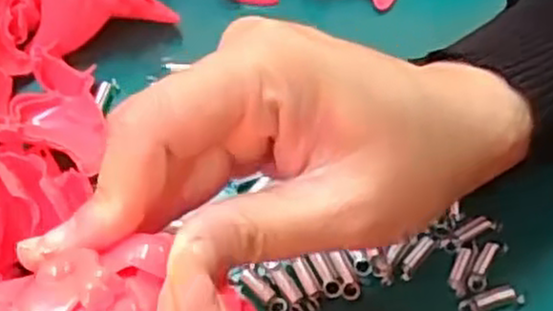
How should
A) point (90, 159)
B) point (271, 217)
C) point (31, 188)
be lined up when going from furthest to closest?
point (90, 159), point (31, 188), point (271, 217)

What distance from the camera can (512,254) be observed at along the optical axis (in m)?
0.32

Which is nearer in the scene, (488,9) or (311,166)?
(311,166)

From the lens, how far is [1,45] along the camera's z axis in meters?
0.36

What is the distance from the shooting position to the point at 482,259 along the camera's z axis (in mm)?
311

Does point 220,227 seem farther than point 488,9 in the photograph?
No

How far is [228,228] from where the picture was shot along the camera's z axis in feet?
0.65

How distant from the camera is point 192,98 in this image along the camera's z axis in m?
0.19

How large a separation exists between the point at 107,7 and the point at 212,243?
0.20m

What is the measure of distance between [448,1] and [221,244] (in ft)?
1.26

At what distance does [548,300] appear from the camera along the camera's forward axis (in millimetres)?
303

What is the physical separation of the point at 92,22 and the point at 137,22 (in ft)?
0.09

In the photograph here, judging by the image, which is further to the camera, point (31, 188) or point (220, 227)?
point (31, 188)

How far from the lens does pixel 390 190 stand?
0.21 metres

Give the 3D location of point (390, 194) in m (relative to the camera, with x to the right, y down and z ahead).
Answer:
(0.031, 0.011, 0.213)

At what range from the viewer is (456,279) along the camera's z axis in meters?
0.31

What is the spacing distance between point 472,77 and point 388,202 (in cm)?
6.1

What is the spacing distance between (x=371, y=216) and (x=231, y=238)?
0.131 ft

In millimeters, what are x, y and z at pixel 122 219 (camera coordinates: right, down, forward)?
(-39, 16, 191)

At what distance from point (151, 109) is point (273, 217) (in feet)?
0.14

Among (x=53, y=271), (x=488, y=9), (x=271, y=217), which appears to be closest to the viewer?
(x=53, y=271)

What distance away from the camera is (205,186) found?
21.7 centimetres

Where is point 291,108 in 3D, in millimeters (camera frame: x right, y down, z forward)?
(4, -13, 204)
